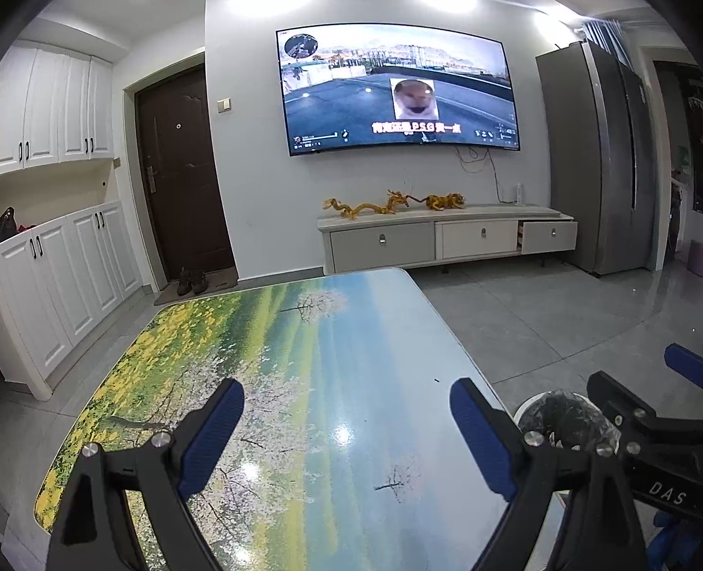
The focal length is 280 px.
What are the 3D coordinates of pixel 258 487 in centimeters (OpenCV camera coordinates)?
(-8.1, 17.4, 19.0)

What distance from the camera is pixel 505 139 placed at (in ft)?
5.035

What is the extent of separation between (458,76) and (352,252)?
1369mm

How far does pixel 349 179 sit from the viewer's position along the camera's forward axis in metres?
1.630

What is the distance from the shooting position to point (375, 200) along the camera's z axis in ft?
5.562

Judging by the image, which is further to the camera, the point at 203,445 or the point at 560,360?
the point at 560,360

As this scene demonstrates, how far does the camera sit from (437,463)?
199mm

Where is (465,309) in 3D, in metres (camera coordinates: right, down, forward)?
(0.560, 0.114, 1.309)

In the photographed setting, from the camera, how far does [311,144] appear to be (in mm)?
1461

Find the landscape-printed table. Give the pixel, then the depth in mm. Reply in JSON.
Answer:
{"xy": [306, 360], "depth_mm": 360}

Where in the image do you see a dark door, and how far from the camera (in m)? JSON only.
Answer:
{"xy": [181, 176], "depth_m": 2.021}

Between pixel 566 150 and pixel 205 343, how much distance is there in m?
2.397

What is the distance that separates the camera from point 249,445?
0.234 meters

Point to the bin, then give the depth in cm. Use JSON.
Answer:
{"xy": [559, 419], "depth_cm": 41.6}

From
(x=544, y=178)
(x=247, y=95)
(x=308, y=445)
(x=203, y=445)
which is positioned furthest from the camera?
(x=544, y=178)

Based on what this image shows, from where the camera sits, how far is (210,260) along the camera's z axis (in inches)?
91.57

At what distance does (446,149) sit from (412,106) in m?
0.370

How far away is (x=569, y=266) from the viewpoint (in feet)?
5.497

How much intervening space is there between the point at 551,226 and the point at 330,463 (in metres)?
1.968

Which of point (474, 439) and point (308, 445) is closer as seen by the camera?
point (474, 439)
